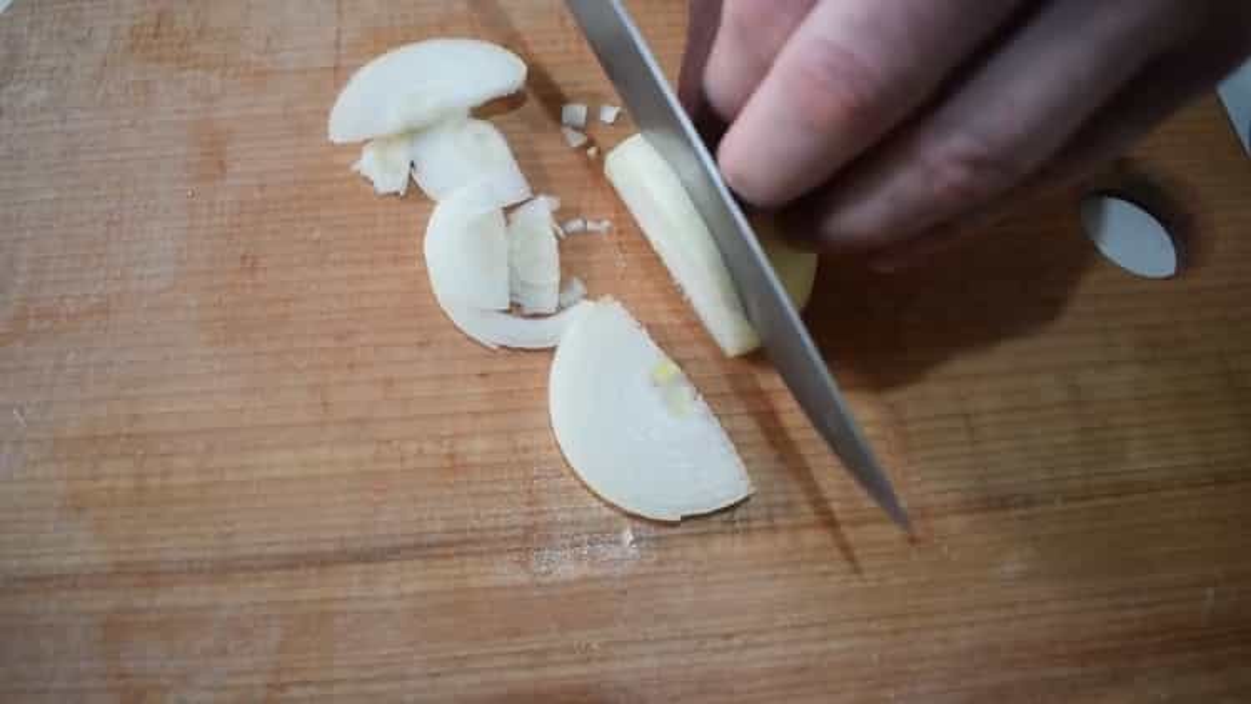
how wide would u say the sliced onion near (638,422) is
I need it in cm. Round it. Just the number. 3
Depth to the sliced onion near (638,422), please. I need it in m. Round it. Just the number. 0.39
